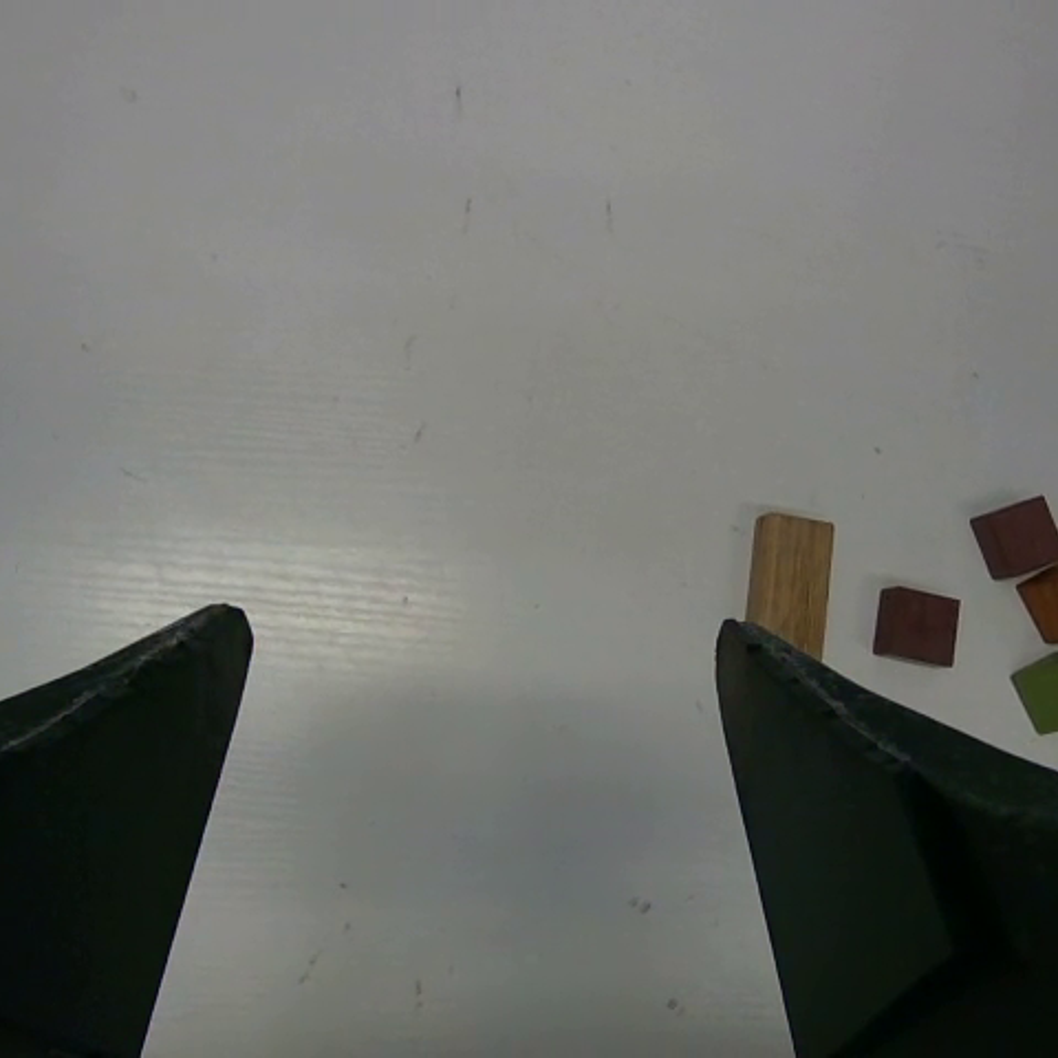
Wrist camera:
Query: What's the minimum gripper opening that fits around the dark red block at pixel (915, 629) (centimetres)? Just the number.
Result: 3.3
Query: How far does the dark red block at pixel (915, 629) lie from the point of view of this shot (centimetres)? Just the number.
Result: 36.5
